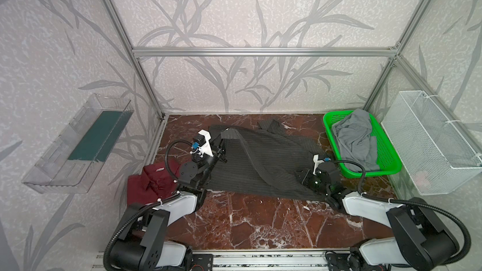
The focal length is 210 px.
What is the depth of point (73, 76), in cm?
67.9
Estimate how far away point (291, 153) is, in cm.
106.3
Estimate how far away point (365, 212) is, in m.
0.584
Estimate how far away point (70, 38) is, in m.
0.670
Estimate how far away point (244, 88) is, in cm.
115.9
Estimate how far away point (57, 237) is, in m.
0.629
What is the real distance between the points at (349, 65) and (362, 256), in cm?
83.6
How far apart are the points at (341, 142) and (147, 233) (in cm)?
89.9
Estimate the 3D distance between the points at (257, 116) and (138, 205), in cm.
86.2
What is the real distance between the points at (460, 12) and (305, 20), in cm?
50.8
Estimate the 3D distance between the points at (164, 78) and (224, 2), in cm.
49.4
